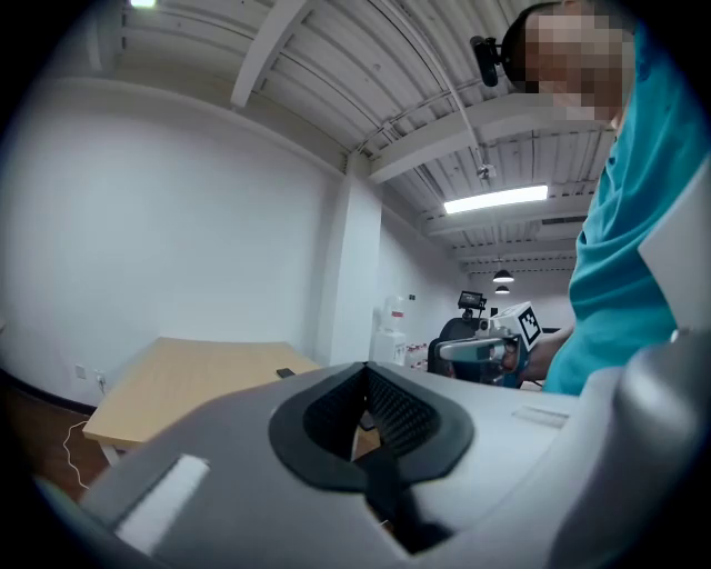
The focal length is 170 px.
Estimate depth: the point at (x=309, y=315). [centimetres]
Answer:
Close to 149.1 centimetres.
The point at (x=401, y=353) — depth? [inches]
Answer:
Its depth is about 71.6 inches.
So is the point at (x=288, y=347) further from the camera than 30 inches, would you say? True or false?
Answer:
True.
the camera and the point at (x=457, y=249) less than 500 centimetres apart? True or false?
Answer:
True.
